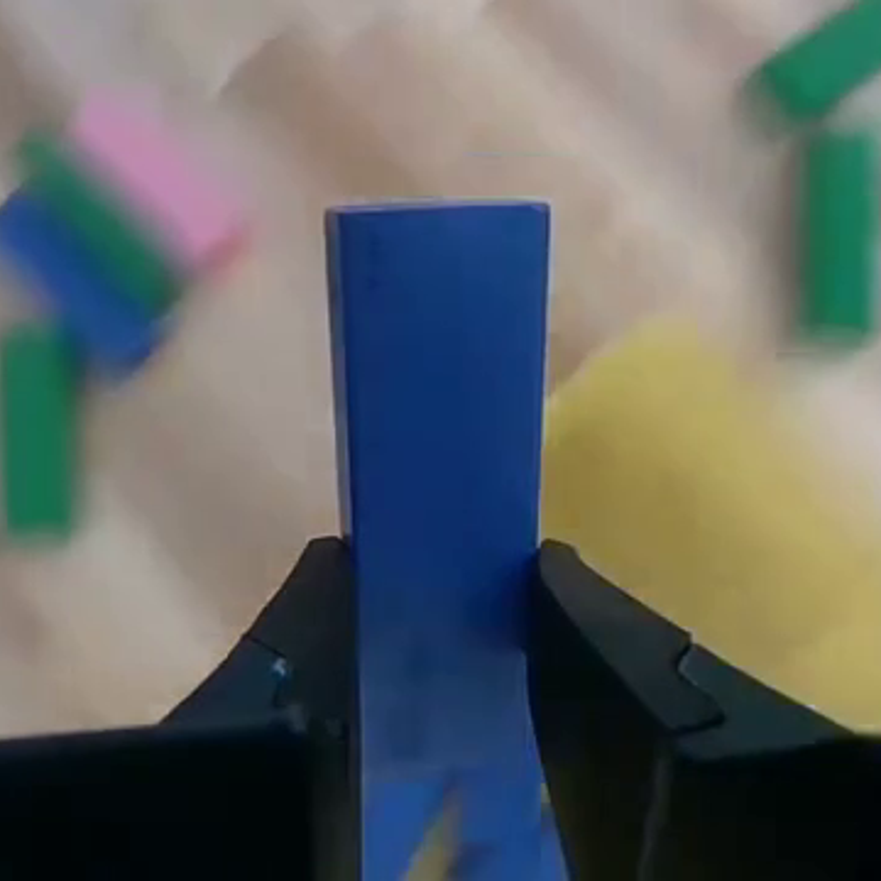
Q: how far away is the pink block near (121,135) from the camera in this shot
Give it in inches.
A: 11.3
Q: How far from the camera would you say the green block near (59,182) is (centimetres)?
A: 27.2
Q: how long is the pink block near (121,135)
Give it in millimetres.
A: 75
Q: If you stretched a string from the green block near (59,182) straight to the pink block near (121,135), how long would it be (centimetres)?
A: 3.0
